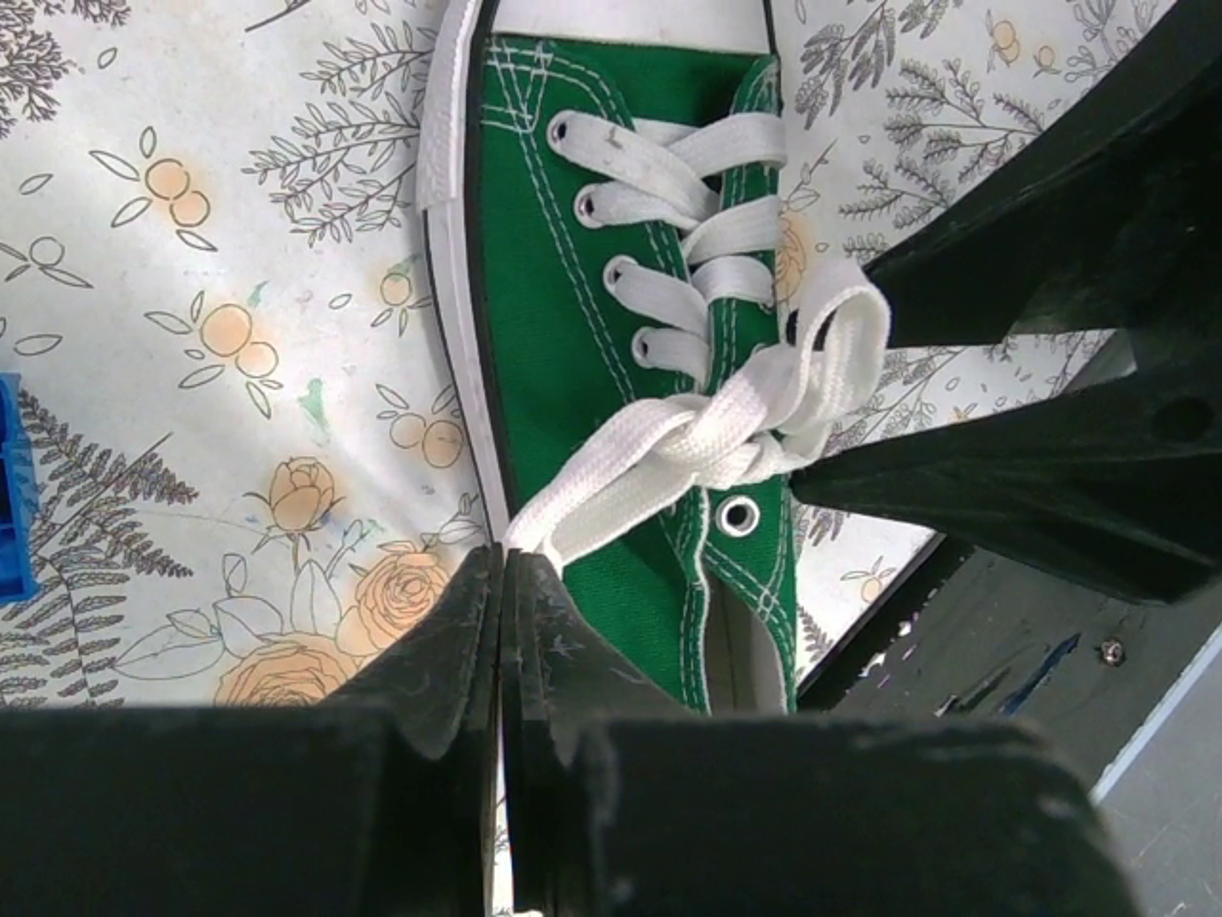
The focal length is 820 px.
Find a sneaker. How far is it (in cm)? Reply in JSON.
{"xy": [697, 405], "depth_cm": 15.4}
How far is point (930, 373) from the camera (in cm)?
27.8
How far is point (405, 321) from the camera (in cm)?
21.4
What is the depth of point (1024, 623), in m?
0.299
